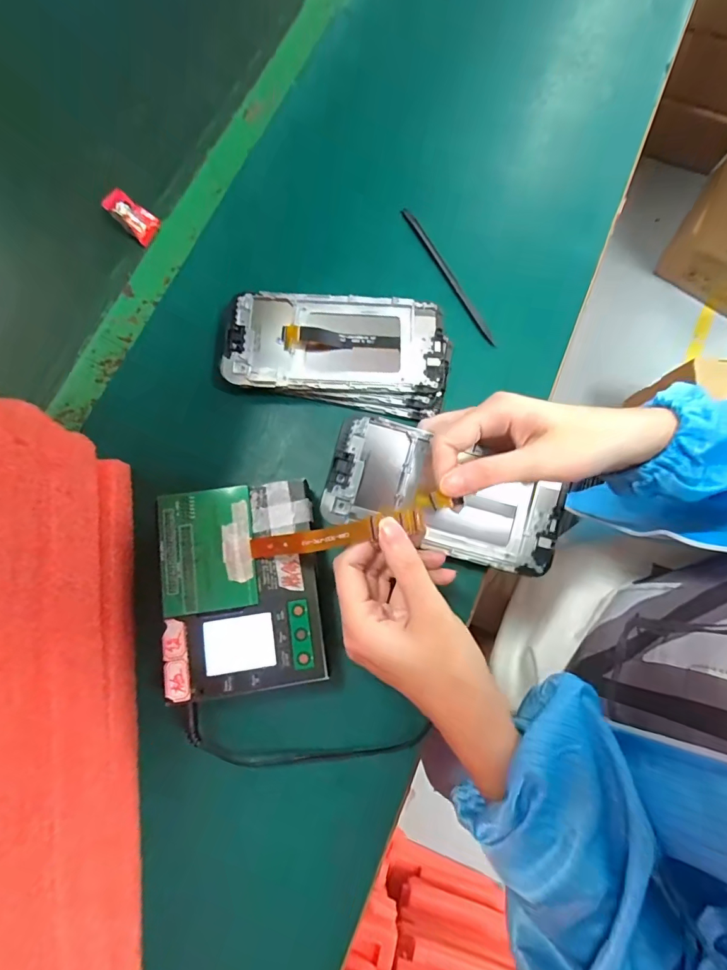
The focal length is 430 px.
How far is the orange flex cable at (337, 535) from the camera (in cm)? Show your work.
Edge pixels: (250, 549), (423, 521)
Physical size ≈ 10.5 cm
Apparent size = sqrt((423 - 250)^2 + (549 - 521)^2) = 175 px
Distance = focal length * physical size / apparent size = 430 * 10.5 / 175 = 25.8 cm
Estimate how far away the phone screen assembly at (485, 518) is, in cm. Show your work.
Edge pixels: (330, 463), (558, 529)
Physical size ≈ 15.6 cm
Apparent size = sqrt((558 - 330)^2 + (529 - 463)^2) = 237 px
Distance = focal length * physical size / apparent size = 430 * 15.6 / 237 = 28.3 cm
